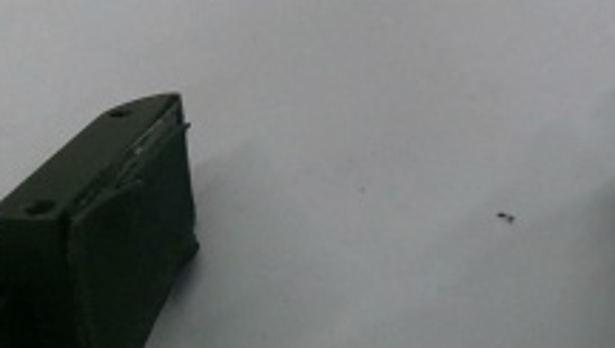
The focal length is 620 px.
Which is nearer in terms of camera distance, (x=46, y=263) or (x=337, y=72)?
(x=46, y=263)

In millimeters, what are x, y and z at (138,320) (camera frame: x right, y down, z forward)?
(-21, 18, 80)

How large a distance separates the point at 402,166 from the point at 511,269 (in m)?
0.025

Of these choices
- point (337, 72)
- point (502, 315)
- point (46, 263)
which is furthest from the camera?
point (337, 72)

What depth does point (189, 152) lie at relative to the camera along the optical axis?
111mm

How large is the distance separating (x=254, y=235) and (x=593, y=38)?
74mm

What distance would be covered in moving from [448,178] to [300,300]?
3.2 centimetres

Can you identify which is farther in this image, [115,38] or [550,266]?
[115,38]

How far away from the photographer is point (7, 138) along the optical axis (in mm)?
116

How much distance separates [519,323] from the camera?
0.094m

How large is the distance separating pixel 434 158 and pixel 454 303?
0.025 meters

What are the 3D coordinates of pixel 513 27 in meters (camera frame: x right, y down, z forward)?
(0.041, -0.029, 0.116)

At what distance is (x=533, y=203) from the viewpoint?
10.2 cm

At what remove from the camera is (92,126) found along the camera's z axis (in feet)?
0.278

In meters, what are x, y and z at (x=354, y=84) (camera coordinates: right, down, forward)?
(0.009, -0.017, 0.114)

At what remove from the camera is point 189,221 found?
3.97 inches

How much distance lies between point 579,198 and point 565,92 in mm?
21

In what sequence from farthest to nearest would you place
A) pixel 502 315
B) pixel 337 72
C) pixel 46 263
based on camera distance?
pixel 337 72, pixel 502 315, pixel 46 263

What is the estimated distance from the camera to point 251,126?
0.112 metres

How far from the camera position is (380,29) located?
0.388 ft

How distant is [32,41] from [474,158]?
87 mm

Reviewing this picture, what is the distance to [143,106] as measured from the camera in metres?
0.088
